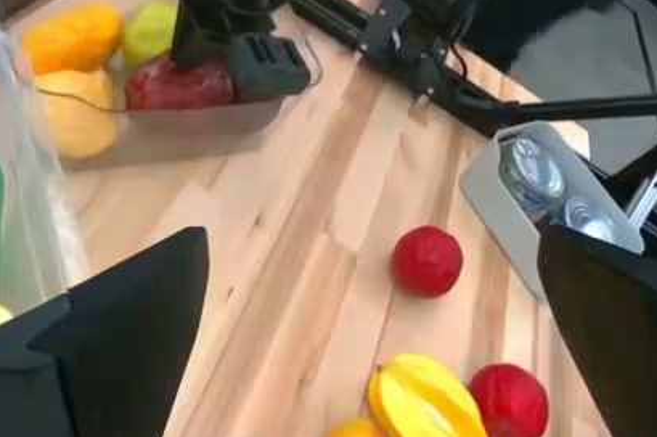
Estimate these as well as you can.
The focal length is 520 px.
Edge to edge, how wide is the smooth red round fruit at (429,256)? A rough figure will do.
roughly 6 cm
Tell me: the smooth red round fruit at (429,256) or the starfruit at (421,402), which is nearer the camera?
the starfruit
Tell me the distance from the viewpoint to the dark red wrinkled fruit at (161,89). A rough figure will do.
roughly 44 cm
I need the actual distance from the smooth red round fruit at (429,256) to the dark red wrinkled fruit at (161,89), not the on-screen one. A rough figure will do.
roughly 28 cm
